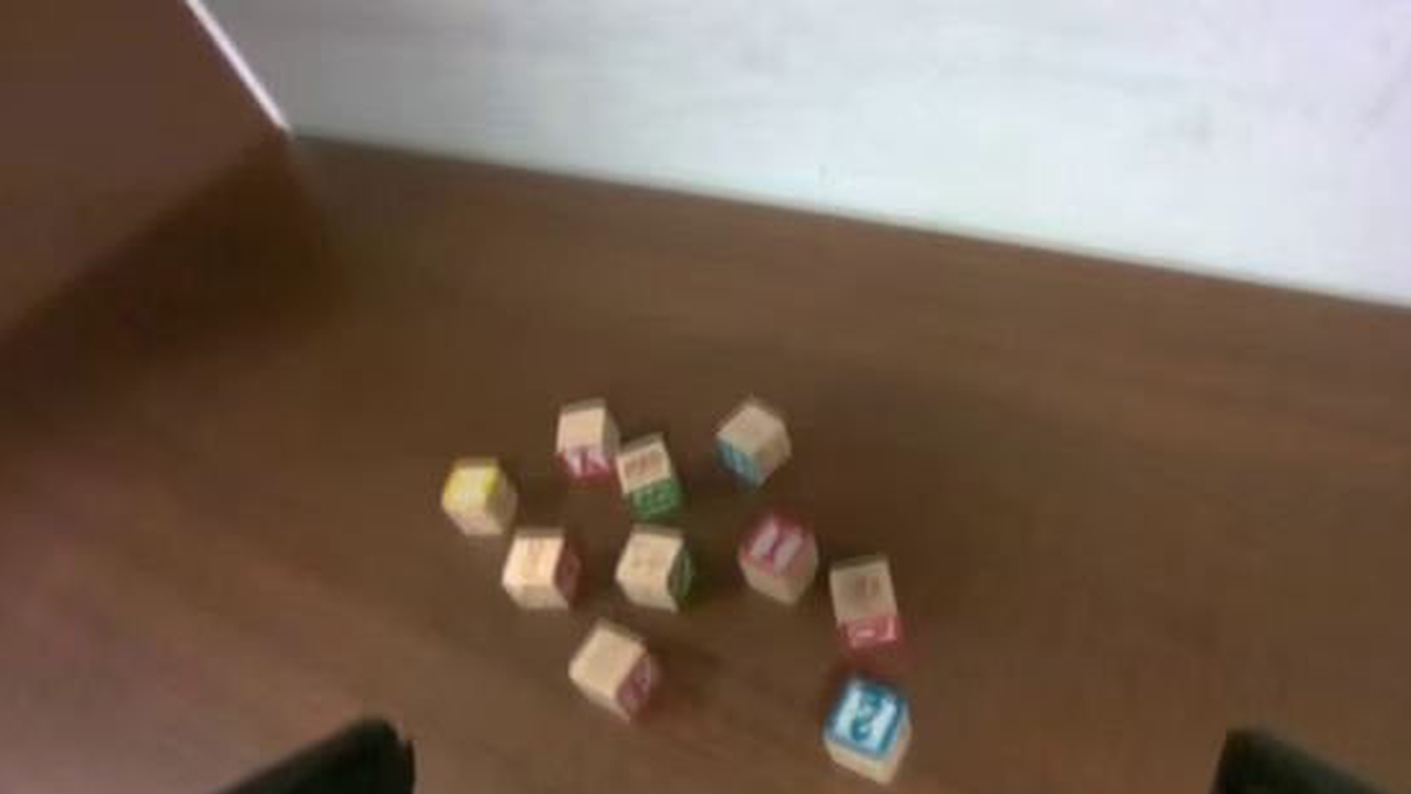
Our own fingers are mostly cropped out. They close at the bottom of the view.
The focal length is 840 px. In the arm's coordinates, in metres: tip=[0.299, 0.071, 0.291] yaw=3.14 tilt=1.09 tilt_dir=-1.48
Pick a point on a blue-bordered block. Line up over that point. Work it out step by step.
Blue-bordered block: at (869, 731)
Where the gripper would land: below the image
Offset right in the image ≈ -0.021 m
Offset up in the image ≈ 0.103 m
Image right, in the arm's axes = (cos(yaw), sin(yaw)) = (cos(3.14), sin(3.14)) = (-1.000, 0.002)
Image up, in the arm's axes = (-sin(yaw), cos(yaw)) = (-0.002, -1.000)
Move = offset right · image right + offset up · image up = -0.021 · (-1.000, 0.002) + 0.103 · (-0.002, -1.000) = (0.021, -0.103) m
New position = tip + move = (0.299, 0.071) + (0.021, -0.103) = (0.320, -0.032) m
Distance to move = √(0.021² + (-0.103)²) = 0.105 m
Lined up before moving (within 0.02 m)? 0.105 ≥ 0.02, so no
